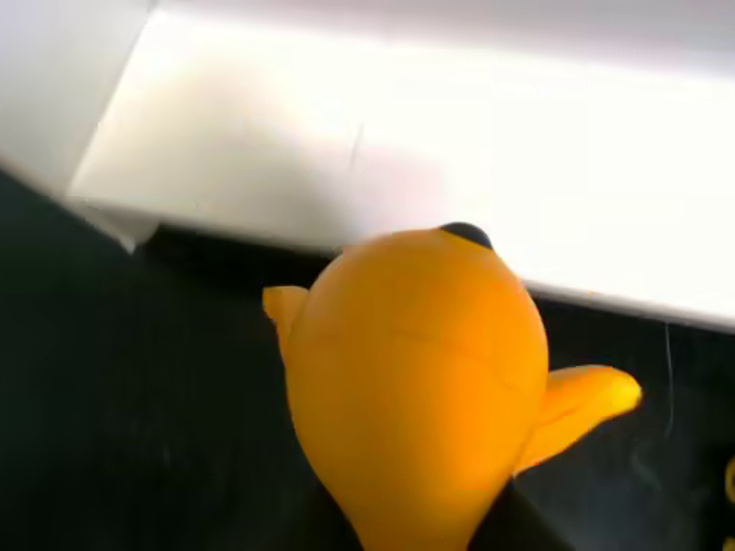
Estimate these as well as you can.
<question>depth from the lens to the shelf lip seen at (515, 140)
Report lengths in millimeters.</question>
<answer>264 mm</answer>
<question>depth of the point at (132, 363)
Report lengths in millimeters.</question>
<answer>349 mm</answer>
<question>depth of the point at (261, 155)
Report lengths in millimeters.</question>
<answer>280 mm</answer>
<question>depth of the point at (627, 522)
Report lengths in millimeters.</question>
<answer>280 mm</answer>
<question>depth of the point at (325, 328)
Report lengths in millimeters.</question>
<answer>78 mm</answer>
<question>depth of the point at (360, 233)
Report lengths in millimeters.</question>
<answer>258 mm</answer>
